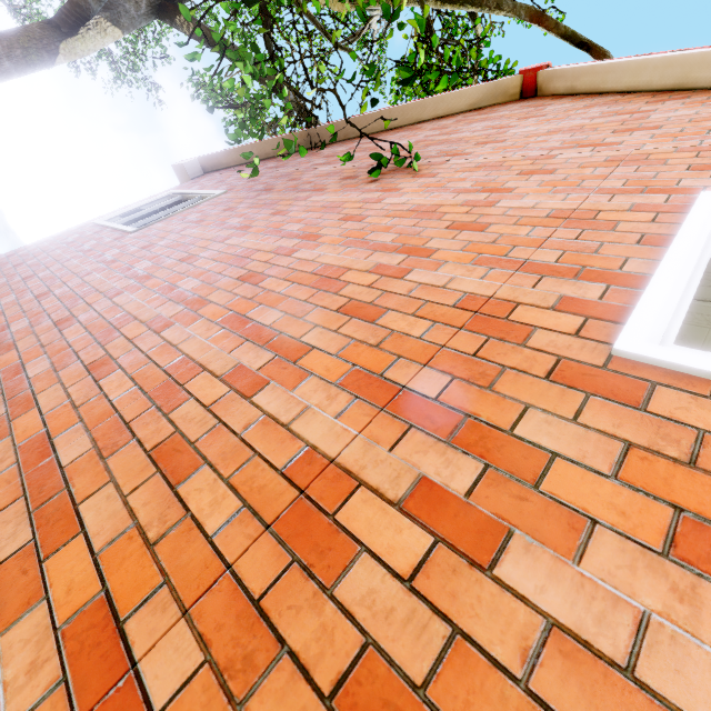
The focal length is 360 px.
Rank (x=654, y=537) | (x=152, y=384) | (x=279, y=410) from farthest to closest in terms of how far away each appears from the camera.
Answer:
1. (x=152, y=384)
2. (x=279, y=410)
3. (x=654, y=537)

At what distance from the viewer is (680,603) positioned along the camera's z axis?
2.18 ft

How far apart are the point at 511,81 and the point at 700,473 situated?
628 cm

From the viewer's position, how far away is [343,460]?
1.08 m

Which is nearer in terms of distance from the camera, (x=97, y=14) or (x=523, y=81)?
(x=523, y=81)

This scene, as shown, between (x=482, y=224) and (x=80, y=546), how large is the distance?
2.38 meters

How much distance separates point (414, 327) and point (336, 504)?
2.70ft

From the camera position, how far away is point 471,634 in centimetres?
70

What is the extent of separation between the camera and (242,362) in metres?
1.62

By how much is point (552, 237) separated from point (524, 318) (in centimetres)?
74

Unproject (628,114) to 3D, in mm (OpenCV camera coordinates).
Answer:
(2523, -2225, 3289)

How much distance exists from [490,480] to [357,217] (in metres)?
2.41

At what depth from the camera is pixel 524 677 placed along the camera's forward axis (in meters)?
0.64

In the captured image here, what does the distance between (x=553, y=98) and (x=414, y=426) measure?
5.71 meters

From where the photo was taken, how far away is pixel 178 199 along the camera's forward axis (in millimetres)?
5789

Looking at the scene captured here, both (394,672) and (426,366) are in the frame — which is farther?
(426,366)

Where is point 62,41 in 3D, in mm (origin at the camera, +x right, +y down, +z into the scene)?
(-4796, -5142, 5824)

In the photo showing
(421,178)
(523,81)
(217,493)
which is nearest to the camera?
(217,493)

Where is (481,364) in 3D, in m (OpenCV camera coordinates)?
(0.45, 0.03, 1.26)

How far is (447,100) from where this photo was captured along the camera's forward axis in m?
5.50

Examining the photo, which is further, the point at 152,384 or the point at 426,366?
the point at 152,384

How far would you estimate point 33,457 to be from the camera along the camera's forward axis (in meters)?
1.44

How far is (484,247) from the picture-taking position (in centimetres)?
194
